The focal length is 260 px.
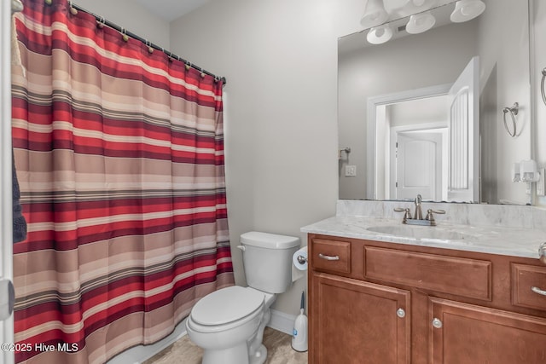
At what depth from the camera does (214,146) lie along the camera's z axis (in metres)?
2.04

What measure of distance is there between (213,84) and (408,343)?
204 cm

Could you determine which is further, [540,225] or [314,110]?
[314,110]

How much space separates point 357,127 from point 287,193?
2.19 feet

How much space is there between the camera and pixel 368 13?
1.56 m

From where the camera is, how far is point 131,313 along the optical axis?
4.96ft

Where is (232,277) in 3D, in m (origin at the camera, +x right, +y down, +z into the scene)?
(-0.33, 0.78, 2.12)

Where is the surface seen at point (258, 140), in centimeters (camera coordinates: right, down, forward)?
(-11, -33, 204)

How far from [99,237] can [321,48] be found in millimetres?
1783

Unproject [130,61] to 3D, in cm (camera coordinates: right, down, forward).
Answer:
(-83, -70, 152)

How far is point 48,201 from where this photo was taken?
1.20m

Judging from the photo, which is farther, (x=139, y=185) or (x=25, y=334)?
(x=139, y=185)

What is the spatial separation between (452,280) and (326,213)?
2.86ft

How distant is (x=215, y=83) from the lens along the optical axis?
6.91 feet

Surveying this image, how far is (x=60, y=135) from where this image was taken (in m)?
1.18

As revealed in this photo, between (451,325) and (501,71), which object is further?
(501,71)

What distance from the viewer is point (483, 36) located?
54.6 inches

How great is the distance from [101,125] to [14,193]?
0.97 m

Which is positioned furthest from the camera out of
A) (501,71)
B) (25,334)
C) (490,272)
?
(501,71)

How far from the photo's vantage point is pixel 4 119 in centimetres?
44

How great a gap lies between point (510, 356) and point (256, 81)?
2.04 meters

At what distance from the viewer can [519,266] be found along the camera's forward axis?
34.9 inches

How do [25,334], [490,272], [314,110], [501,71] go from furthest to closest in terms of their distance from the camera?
[314,110] → [501,71] → [25,334] → [490,272]
